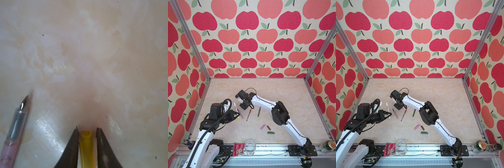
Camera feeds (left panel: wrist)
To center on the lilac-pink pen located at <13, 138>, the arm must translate left.
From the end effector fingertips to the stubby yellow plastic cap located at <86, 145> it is 1cm.
